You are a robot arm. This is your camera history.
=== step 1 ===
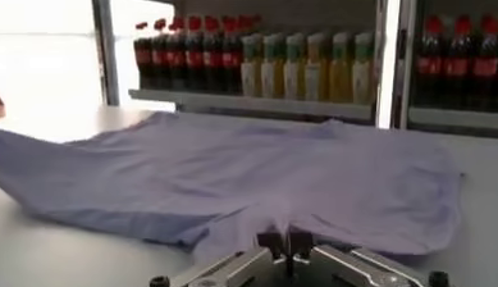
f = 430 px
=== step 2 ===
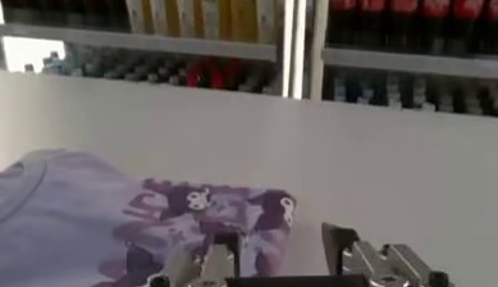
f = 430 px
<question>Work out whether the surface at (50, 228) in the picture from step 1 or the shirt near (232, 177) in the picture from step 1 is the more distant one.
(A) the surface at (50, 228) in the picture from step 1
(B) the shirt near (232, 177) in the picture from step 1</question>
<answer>(B)</answer>
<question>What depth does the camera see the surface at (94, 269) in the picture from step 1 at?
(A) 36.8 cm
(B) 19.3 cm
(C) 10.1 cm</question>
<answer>(A)</answer>
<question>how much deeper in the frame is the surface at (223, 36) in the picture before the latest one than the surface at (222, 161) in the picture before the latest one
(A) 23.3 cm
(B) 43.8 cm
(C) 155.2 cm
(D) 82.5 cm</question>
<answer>(D)</answer>
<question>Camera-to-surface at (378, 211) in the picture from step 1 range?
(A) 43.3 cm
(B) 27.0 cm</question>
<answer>(A)</answer>
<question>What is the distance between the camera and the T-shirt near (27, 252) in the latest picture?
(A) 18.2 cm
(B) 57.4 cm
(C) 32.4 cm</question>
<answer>(C)</answer>
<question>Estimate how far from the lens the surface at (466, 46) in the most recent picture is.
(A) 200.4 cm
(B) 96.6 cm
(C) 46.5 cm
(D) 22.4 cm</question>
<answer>(B)</answer>
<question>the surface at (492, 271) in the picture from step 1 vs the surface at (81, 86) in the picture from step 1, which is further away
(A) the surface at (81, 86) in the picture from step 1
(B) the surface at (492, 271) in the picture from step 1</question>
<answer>(A)</answer>
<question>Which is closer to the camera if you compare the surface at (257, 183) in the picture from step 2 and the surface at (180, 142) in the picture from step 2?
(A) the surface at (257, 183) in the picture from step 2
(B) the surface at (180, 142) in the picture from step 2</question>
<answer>(A)</answer>
